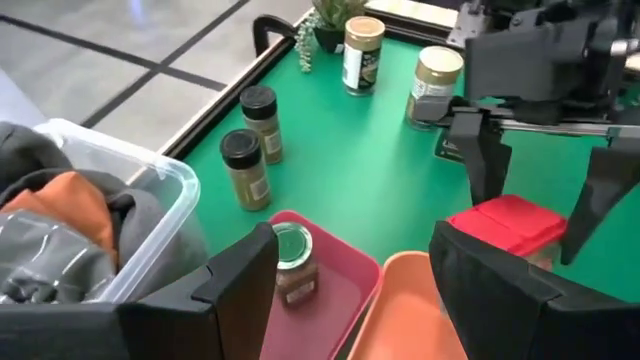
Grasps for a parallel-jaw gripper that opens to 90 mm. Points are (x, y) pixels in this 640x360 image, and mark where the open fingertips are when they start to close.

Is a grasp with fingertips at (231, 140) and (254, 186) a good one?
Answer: Yes

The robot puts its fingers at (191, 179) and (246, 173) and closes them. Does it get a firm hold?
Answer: No

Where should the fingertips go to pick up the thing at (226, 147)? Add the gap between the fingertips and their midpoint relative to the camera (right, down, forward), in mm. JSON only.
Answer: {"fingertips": [[216, 168], [272, 154]], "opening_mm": 65, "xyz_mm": [-90, -25, 373]}

